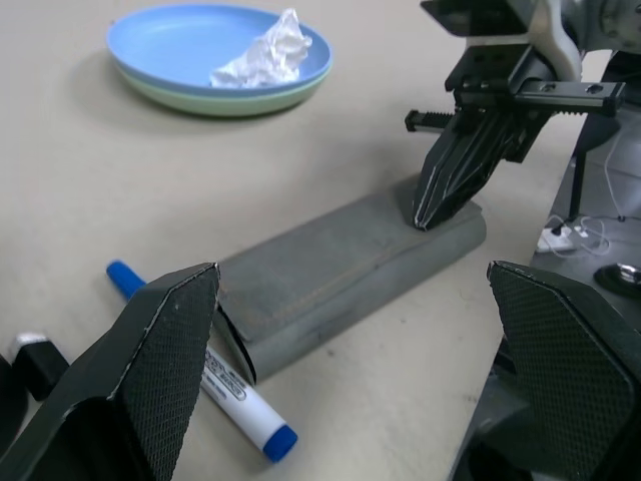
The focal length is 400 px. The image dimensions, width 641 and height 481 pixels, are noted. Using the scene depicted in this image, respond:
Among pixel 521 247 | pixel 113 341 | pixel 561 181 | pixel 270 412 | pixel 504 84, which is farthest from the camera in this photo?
pixel 561 181

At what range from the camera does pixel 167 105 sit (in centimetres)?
29.2

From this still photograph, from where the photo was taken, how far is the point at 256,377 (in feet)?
0.55

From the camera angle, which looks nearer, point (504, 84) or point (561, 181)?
point (504, 84)

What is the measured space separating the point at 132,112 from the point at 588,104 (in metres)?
0.29

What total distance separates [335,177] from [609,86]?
0.16 meters

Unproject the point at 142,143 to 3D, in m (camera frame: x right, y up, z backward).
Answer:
(-0.125, 0.067, -0.275)

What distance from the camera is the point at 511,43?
0.647 feet

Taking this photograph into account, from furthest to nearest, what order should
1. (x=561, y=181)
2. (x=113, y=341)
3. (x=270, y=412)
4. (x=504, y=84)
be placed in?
(x=561, y=181) → (x=504, y=84) → (x=270, y=412) → (x=113, y=341)

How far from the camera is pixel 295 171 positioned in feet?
0.90

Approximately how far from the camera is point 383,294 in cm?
20.2

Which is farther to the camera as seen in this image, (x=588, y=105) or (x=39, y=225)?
(x=39, y=225)

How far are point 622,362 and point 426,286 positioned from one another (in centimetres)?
16.8

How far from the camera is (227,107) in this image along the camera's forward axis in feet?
0.94

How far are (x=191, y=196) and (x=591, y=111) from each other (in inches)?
8.48

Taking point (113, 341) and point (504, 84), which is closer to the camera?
point (113, 341)

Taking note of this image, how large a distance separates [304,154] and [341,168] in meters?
0.03

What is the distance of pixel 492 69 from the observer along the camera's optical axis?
0.20 m

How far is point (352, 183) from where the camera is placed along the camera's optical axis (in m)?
0.27

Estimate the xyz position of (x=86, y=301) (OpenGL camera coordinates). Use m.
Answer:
(-0.114, -0.030, -0.190)

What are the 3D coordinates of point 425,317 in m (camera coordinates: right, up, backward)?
(0.055, -0.042, -0.212)

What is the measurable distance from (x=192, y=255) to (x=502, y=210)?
210mm

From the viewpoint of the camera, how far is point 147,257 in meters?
0.21
